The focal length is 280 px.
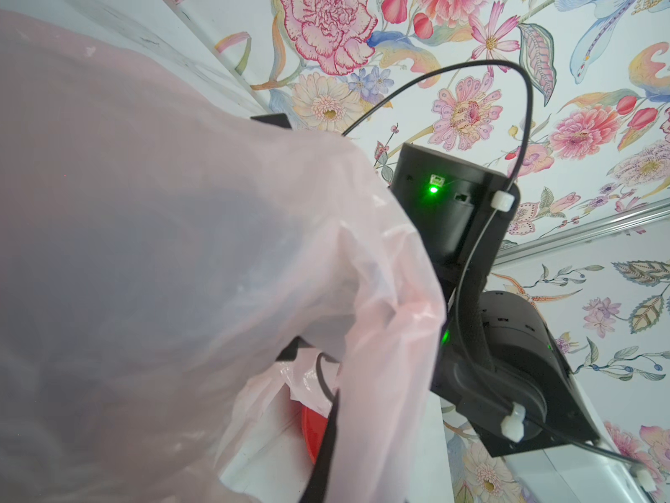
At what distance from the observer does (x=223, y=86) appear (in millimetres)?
429

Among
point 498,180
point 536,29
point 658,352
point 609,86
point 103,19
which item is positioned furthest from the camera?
point 658,352

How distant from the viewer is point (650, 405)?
55.2cm

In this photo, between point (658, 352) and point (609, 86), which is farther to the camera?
point (658, 352)

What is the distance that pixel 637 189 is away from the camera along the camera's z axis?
0.64 meters

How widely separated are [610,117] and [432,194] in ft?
2.19

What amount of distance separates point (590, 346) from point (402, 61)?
2.461ft

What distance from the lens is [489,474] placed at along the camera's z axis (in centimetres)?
66.8

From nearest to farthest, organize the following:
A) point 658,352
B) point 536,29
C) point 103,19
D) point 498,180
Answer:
point 498,180
point 103,19
point 536,29
point 658,352

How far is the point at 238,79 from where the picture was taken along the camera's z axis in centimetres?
50.4

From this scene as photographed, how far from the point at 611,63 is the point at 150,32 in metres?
0.71

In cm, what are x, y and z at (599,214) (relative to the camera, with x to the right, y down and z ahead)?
(71.7, -9.4, 71.4)

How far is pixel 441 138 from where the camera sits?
587 millimetres

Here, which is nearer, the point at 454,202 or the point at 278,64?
the point at 454,202

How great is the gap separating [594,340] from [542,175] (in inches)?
15.67

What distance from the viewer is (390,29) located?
43.9cm

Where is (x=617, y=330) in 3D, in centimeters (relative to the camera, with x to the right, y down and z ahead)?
(67.6, 17.8, 63.2)

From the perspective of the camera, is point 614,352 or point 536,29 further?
point 614,352

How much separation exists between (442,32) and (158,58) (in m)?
0.41

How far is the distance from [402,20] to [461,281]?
457mm

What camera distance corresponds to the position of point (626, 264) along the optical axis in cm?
67.3

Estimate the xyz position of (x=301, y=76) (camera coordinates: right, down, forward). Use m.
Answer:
(-0.057, -0.292, 0.501)

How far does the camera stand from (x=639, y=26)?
407mm
